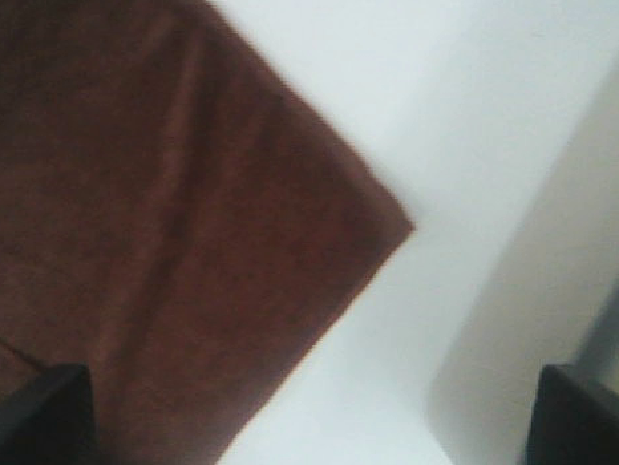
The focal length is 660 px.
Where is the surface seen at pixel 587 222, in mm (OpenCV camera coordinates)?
(162, -6, 389)

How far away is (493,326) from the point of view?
381mm

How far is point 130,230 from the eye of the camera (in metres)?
0.37

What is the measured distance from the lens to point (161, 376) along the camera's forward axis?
0.36 metres

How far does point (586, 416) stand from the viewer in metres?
0.10

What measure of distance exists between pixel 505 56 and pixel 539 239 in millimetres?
112

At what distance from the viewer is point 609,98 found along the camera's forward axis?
0.40 metres

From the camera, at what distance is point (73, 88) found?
375mm

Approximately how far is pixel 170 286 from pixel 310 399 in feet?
0.33

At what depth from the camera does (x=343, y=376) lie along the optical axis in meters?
0.38

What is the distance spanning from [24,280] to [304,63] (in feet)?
0.66

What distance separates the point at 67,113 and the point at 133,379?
152 millimetres

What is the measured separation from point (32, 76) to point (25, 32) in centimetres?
2.6

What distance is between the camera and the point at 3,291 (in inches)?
14.49

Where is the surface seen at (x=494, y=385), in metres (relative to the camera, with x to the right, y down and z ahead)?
(0.105, 0.087, 0.376)

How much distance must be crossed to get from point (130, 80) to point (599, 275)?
11.39 inches

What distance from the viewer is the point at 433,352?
38.1 cm

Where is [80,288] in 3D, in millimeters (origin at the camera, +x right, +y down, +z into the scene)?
(-126, 31, 366)
